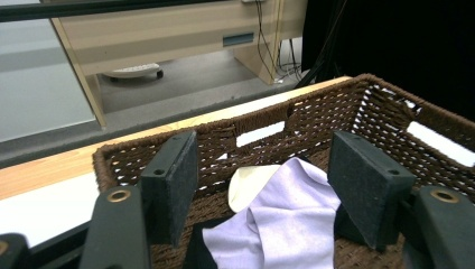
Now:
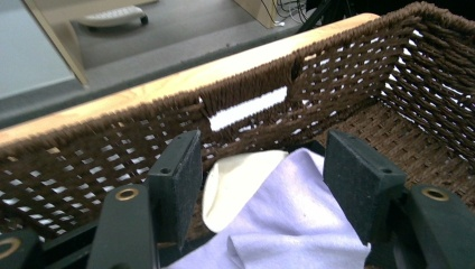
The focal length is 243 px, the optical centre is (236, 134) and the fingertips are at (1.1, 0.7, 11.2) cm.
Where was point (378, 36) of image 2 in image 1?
[342, 92]
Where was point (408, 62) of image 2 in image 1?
[365, 109]
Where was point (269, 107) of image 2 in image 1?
[273, 134]
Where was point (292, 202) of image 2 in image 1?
[288, 191]
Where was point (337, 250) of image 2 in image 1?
[316, 216]
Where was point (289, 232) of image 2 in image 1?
[286, 208]
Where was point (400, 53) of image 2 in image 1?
[359, 104]
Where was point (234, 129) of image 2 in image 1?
[250, 147]
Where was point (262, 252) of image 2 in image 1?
[269, 217]
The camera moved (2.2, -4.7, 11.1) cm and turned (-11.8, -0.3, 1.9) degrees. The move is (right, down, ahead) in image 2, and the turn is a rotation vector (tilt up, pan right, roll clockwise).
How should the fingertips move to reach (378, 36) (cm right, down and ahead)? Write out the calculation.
In image 1: (342, 92)
Lens distortion: small
Corrected for the turn = (342, 92) rotated by (11.8, 0.3, -1.9) degrees = (348, 34)
Shift in x = 348 - 378 = -30 px
Pixels from centre = 348 - 236 = 112 px
Depth = (focal length * move right - pixels from centre * move ahead) / shift = (243 * 2.2 - 112 * 11.1) / (-30) = (534.6 - 1243.2) / (-30) = -708.6 / (-30) = 23.6 cm
Right of the camera = (x - centre x) * depth / focal length = (378 - 236) * 23.6 / 243 = 13.8 cm
Down from the camera = (y - centre y) * depth / focal length = (36 - 134) * 23.6 / 243 = -9.5 cm
Offset = (right, down, depth) - fingertips = (13.8, -9.5, 23.6) - (1.1, 0.7, 11.2) = (12.7, -10.2, 12.4) cm
Between the fingers? no
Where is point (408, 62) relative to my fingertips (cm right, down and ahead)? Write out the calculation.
In image 1: (365, 109)
Lens distortion: small
Corrected for the turn = (365, 109) rotated by (11.8, 0.3, -1.9) degrees = (371, 52)
Shift in x = 371 - 408 = -37 px
Pixels from centre = 371 - 236 = 135 px
Depth = (focal length * move right - pixels from centre * move ahead) / shift = (243 * 2.2 - 135 * 11.1) / (-37) = (534.6 - 1498.5) / (-37) = -963.9 / (-37) = 26.1 cm
Right of the camera = (x - centre x) * depth / focal length = (408 - 236) * 26.1 / 243 = 18.5 cm
Down from the camera = (y - centre y) * depth / focal length = (62 - 134) * 26.1 / 243 = -7.7 cm
Offset = (right, down, depth) - fingertips = (18.5, -7.7, 26.1) - (1.1, 0.7, 11.2) = (17.4, -8.4, 14.9) cm
Between the fingers? no
